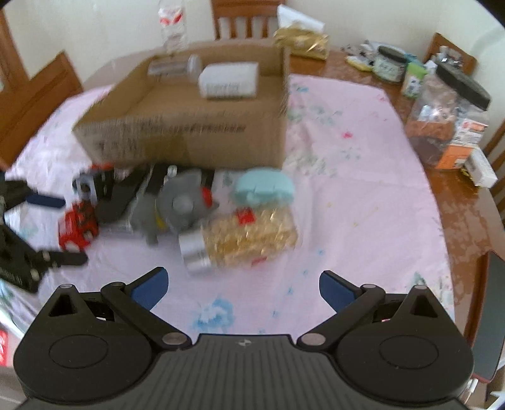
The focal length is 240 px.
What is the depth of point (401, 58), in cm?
33.3
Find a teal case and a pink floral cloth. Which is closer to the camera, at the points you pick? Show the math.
Teal case: at (264, 188), depth ≈ 21.8 cm
Pink floral cloth: at (347, 158), depth ≈ 26.4 cm
Comparison: 21.8 < 26.4
Answer: teal case
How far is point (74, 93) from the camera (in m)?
0.478
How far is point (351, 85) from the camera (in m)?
0.372
